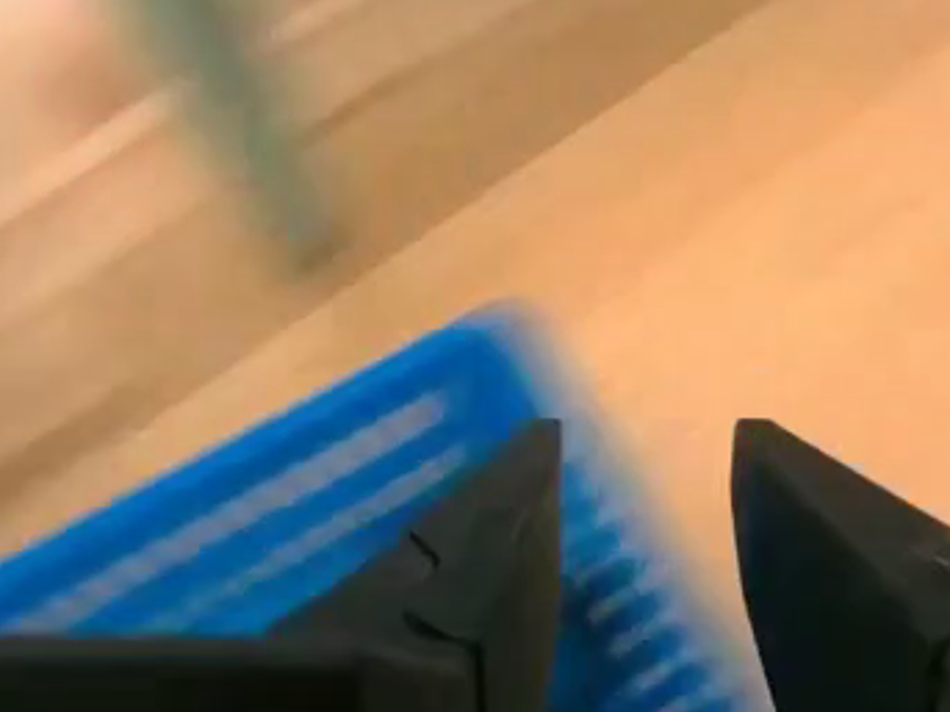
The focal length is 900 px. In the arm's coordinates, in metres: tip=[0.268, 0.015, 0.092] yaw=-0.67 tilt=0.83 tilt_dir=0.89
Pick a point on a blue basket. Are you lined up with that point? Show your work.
Blue basket: at (333, 524)
Spot straight below the gripper: (614, 561)
Offset right in the image ≈ -0.059 m
Offset up in the image ≈ 0.015 m
Image right, in the arm's axes = (cos(yaw), sin(yaw)) = (cos(-0.67), sin(-0.67)) = (0.784, -0.621)
Image up, in the arm's axes = (-sin(yaw), cos(yaw)) = (0.621, 0.784)
Move = offset right · image right + offset up · image up = -0.059 · (0.784, -0.621) + 0.015 · (0.621, 0.784) = (-0.037, 0.048) m
Goal = tip + move = (0.268, 0.015) + (-0.037, 0.048) = (0.231, 0.063) m
Distance to move = √((-0.037)² + 0.048²) = 0.061 m
Lined up (within 0.02 m)? 0.061 ≥ 0.02, so no
